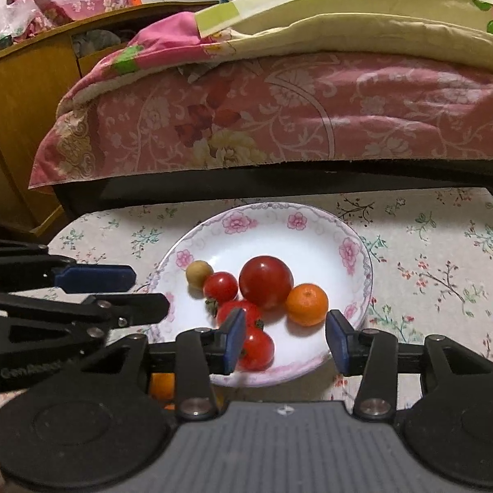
- Check this for me: is the large tomato seen at (266, 282) narrower than 7 cm? Return a boolean.
= true
- what's the camera-frame offset from the pale yellow-brown round fruit seen at (198, 274) to the large tomato seen at (266, 282) (left/right, up/down, forward/back)? Report lengths in cm. Count right and down and forward as positive.
= [6.1, 0.3, -3.1]
- Is the pale yellow-brown round fruit seen at (198, 274) to the right of the mandarin or to the left of it, in the image?
= left
- Which horizontal direction in the frame leads the small tomato seen at (221, 288) to the mandarin?
= right
